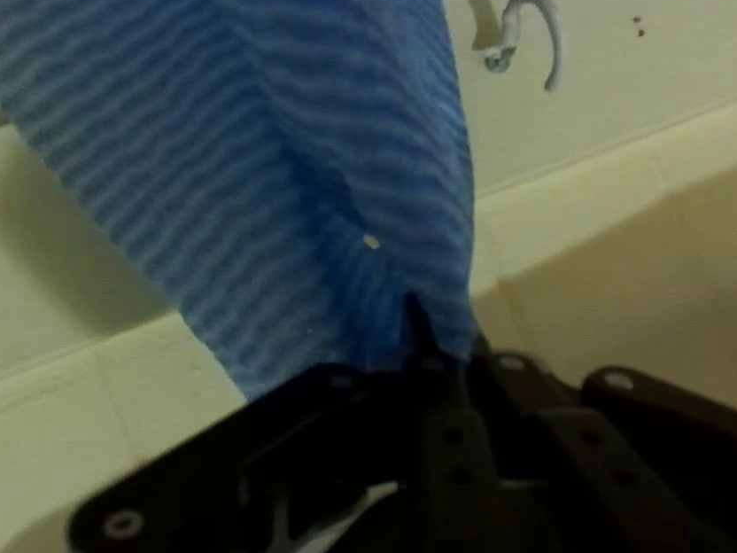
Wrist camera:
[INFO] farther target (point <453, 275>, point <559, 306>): Point <559, 306>
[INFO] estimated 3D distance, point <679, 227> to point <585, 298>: 53 millimetres
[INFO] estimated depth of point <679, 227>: 294 millimetres
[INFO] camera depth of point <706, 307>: 294 millimetres
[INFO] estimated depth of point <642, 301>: 290 millimetres
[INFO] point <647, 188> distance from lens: 293 millimetres
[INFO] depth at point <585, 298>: 287 millimetres
